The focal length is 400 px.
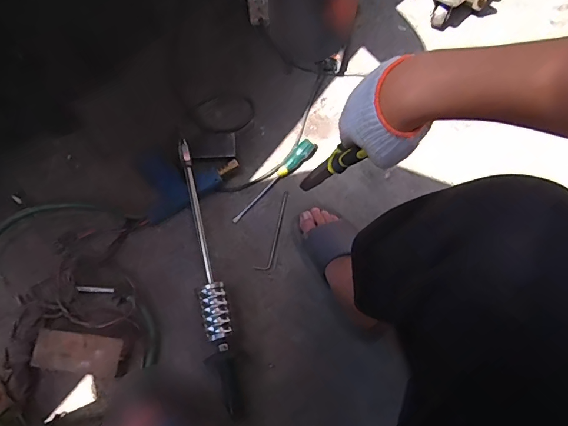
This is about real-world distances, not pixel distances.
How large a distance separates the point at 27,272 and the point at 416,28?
3.468ft

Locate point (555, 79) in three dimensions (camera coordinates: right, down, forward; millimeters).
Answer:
(180, -89, 263)

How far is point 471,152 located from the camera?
978mm

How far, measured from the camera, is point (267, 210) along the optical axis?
819 mm

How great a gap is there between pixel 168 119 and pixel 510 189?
681mm

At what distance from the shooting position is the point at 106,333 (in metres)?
0.722

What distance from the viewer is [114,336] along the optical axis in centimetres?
72.5

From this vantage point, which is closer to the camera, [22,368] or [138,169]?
[22,368]

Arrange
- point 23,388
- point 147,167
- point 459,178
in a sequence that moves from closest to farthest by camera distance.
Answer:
1. point 23,388
2. point 147,167
3. point 459,178

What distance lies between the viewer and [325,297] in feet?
2.460

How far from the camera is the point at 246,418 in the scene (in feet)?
2.243

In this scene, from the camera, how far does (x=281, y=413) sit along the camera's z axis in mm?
703

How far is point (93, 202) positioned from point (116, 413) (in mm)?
401

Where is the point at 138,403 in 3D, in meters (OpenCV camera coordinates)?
(-0.259, 0.337, 0.703)

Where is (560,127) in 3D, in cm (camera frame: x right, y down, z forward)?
(20.7, -6.4, 29.8)

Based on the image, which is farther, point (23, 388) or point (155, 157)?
point (155, 157)

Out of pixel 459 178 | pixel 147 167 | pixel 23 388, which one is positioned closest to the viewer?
pixel 23 388

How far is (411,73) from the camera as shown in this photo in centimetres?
31.6

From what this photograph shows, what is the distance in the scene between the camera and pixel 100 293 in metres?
0.745

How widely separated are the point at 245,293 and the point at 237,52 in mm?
563

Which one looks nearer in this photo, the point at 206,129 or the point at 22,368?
the point at 22,368

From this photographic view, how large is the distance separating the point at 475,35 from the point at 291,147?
1.888 feet

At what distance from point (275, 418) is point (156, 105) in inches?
26.14
